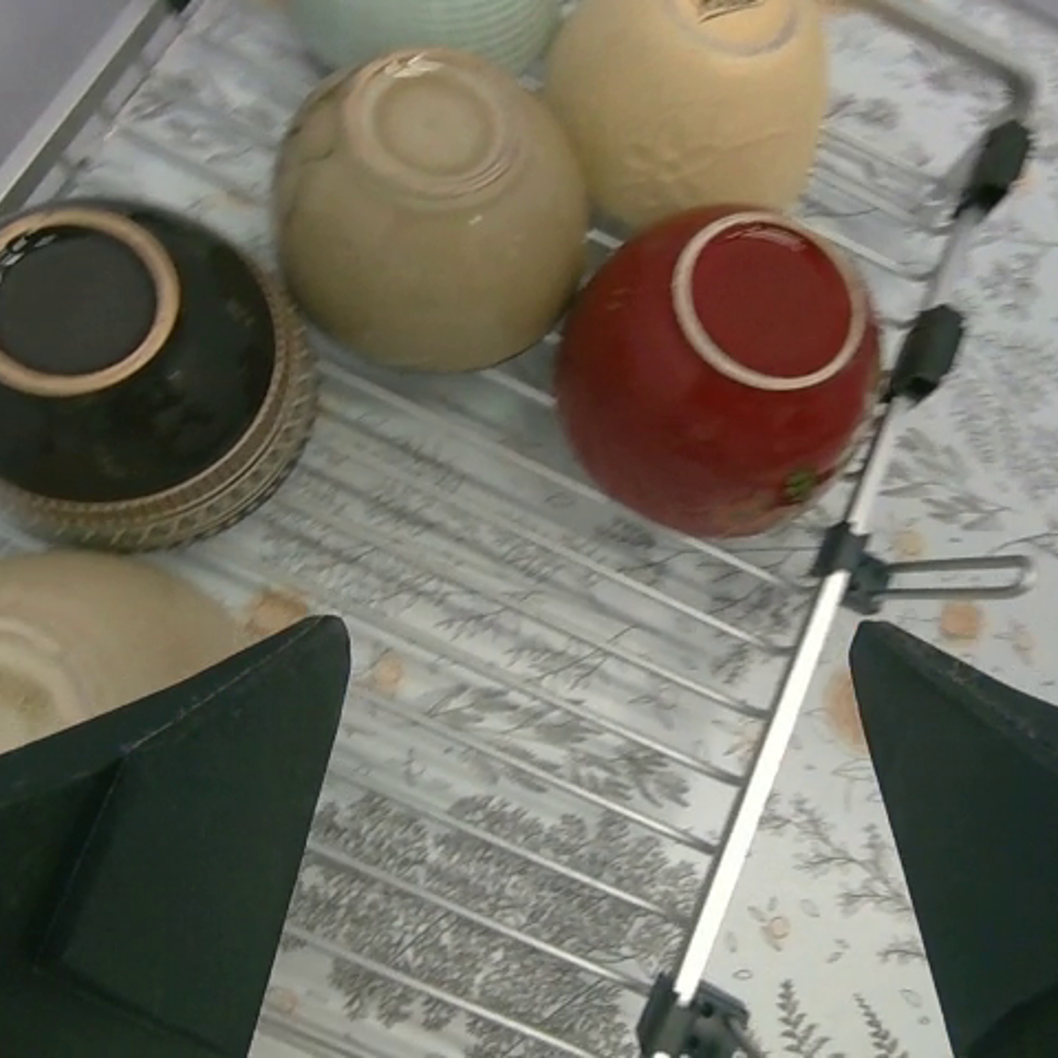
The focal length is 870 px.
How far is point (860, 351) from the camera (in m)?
0.26
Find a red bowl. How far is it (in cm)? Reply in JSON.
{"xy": [719, 347], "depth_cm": 25.1}
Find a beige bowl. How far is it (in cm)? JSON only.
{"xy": [430, 186], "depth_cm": 25.1}
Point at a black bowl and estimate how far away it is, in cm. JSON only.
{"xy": [122, 373], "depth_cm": 22.4}
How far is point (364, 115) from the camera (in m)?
0.25
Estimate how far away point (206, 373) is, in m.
0.24
